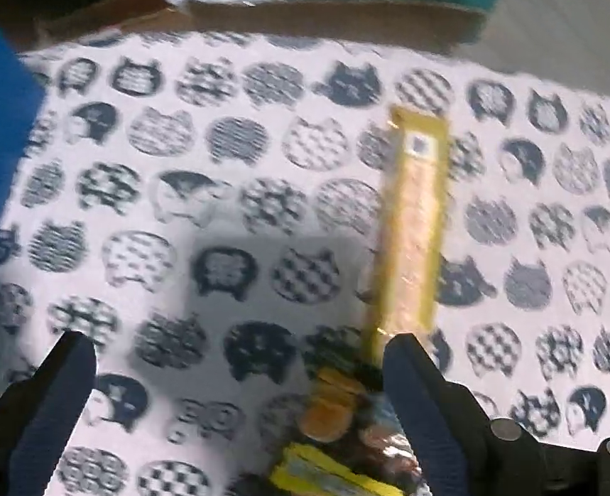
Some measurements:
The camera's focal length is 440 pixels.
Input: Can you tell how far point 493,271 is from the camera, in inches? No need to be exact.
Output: It's roughly 11 inches from the lens.
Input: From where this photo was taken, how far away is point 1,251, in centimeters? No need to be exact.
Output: Somewhere near 24 centimeters.
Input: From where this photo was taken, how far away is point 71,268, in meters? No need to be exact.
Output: It's 0.24 meters away.
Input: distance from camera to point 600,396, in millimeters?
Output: 249 millimeters, roughly.
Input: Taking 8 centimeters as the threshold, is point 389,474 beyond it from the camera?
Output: Yes.
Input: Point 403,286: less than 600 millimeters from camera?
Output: Yes.
